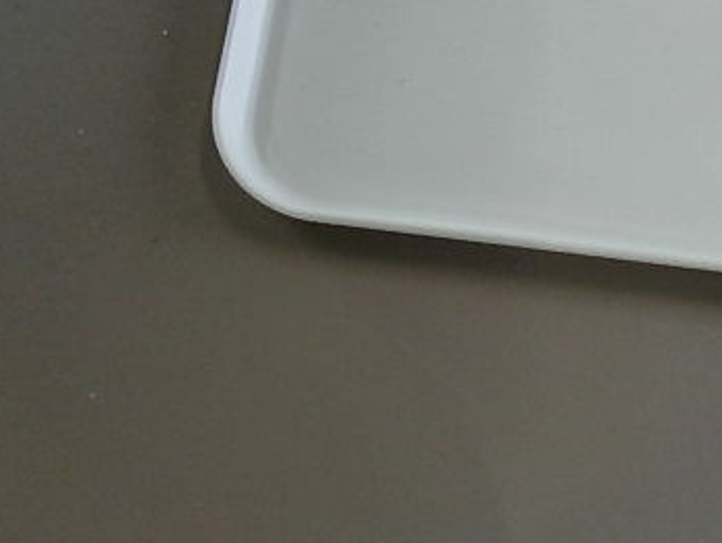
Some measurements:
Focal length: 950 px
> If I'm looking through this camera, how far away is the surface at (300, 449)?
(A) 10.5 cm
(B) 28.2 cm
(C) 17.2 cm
(B)
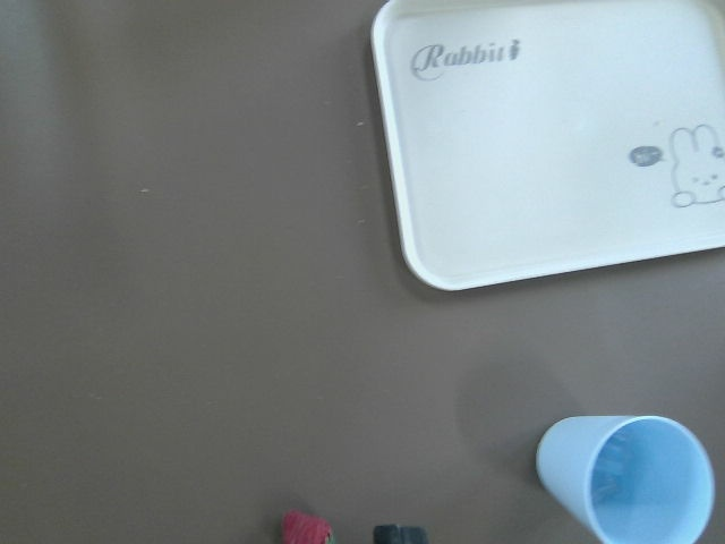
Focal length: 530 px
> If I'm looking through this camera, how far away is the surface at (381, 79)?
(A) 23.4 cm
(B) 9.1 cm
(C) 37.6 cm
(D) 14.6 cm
(C)
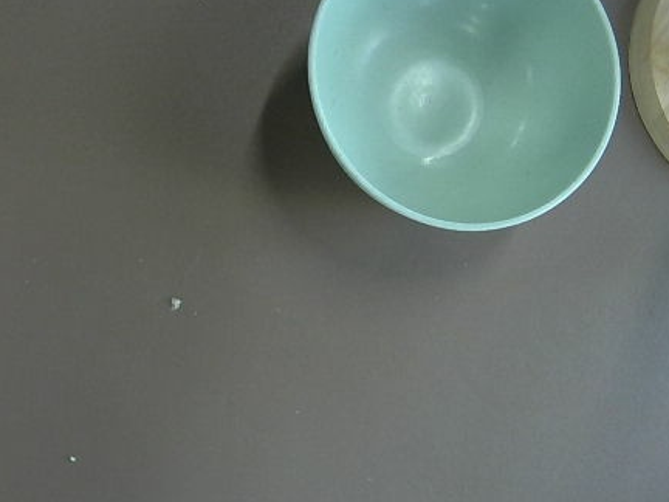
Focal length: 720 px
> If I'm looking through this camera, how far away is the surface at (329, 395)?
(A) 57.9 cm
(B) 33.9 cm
(B)
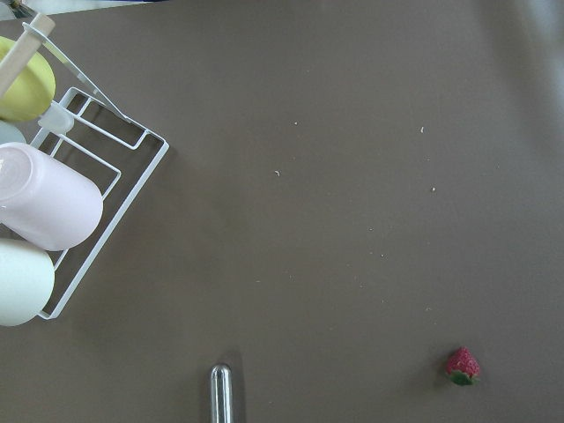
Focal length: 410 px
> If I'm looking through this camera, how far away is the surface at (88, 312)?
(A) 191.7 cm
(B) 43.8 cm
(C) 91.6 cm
(B)
